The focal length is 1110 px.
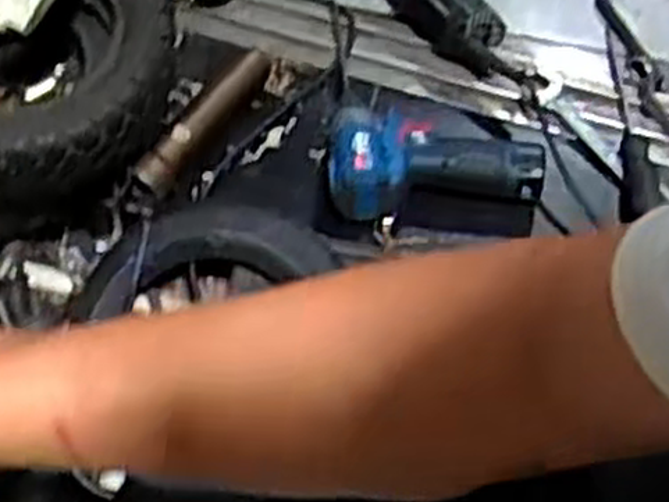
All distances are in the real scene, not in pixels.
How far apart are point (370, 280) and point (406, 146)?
20.46 inches

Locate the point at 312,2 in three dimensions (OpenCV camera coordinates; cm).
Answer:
(-2.2, -24.8, 110.0)

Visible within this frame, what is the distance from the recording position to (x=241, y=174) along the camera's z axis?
1.002 metres

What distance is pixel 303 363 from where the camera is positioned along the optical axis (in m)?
0.441

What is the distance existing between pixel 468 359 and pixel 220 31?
2.300 ft

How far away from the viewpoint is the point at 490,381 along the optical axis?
0.433 metres

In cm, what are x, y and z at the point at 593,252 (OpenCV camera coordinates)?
(10.3, 0.1, 44.0)

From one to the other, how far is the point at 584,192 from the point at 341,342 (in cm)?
59.2

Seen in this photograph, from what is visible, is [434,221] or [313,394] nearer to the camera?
[313,394]

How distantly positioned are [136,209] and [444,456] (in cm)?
60.2

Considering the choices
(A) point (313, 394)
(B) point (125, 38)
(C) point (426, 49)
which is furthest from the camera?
(C) point (426, 49)

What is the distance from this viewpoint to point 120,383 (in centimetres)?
44.3

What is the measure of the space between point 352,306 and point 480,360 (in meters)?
0.056

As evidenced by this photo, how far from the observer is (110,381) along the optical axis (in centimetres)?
44.4

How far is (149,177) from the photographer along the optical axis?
0.959m

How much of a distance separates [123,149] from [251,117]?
17.8cm

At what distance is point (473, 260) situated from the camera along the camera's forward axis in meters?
0.452

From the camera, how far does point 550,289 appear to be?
0.435 m

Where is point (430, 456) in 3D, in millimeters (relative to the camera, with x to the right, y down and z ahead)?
(38, 82, 441)

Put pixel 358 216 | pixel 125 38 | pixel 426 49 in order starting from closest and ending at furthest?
pixel 125 38 → pixel 358 216 → pixel 426 49

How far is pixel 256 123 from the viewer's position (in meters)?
1.026

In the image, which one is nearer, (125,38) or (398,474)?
(398,474)
